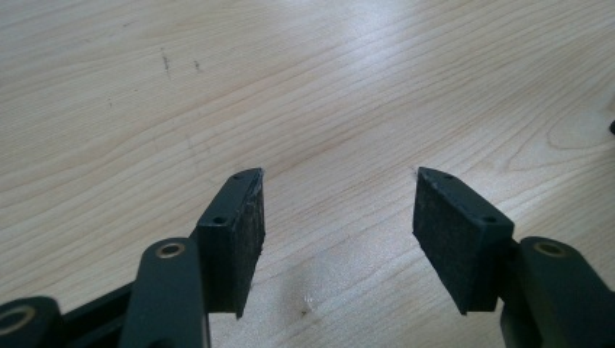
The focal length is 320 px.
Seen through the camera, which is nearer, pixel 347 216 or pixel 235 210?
pixel 235 210

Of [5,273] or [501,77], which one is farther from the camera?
[501,77]

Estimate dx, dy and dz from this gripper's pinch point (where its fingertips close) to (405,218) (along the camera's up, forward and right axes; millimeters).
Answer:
(-13, 32, 35)

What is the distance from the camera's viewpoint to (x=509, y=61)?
19.2 centimetres

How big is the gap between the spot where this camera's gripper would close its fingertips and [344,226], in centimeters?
3.8

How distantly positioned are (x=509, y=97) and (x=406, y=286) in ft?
0.41

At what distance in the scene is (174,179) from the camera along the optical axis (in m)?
0.17

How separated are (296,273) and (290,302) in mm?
12

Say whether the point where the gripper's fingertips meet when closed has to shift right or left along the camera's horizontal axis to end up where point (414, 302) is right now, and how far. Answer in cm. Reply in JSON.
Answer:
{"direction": "right", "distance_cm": 3.3}

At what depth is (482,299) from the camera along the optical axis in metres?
0.07

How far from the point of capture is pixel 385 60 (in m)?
0.21

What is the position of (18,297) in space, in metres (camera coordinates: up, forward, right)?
(-0.057, 0.145, -0.134)

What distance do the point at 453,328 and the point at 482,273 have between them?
0.203 ft

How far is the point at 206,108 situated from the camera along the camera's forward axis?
20.0 cm

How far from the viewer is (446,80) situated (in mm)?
190

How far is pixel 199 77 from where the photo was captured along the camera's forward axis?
21.8 centimetres

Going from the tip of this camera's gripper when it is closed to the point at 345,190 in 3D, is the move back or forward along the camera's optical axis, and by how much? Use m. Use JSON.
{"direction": "forward", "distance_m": 0.043}

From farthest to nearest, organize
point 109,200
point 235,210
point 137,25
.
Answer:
point 137,25
point 109,200
point 235,210

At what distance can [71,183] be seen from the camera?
17.9 cm

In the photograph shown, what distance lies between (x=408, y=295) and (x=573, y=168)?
10.3 cm

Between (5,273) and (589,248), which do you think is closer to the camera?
(589,248)

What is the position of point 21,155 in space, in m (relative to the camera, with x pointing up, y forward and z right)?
(0.011, 0.195, -0.180)

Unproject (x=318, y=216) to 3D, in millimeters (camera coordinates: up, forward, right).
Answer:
(-20, 151, 5)

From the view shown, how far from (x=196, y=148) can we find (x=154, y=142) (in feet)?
0.09

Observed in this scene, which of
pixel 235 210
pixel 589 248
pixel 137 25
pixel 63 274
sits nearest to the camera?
pixel 235 210

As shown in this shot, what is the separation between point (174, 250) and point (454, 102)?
6.67 inches

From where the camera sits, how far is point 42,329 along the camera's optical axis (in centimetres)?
4.9
